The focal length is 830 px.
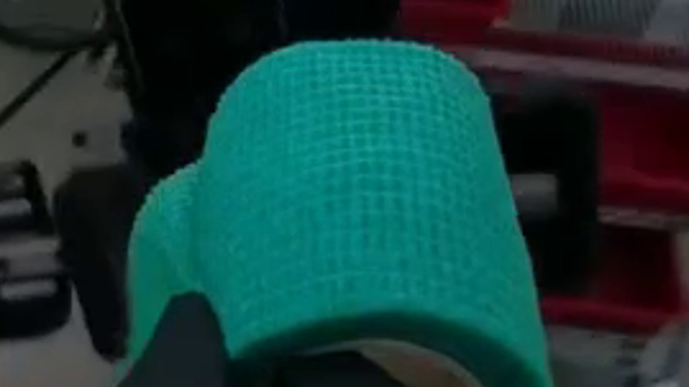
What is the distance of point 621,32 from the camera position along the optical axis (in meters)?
2.32

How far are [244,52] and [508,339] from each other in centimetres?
14.6

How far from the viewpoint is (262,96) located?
0.11 m

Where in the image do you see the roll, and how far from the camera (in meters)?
[362,211], 0.094 meters

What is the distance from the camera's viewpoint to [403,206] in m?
0.10

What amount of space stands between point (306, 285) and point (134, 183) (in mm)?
130

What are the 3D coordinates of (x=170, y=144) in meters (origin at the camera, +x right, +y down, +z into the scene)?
(-0.048, -0.013, 0.223)

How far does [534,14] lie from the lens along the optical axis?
7.655 ft

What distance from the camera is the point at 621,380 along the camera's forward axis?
2.51 m

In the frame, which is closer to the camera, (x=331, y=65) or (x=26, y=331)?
(x=331, y=65)

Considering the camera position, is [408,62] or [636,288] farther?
[636,288]

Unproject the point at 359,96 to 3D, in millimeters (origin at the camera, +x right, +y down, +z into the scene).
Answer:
(1, -12, 105)

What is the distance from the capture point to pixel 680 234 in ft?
7.61

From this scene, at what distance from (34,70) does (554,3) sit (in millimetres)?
2813

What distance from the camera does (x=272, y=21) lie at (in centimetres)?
21.7

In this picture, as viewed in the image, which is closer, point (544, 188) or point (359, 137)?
point (359, 137)

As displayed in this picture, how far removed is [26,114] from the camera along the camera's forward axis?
3567 millimetres

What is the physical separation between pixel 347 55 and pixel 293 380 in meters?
0.05
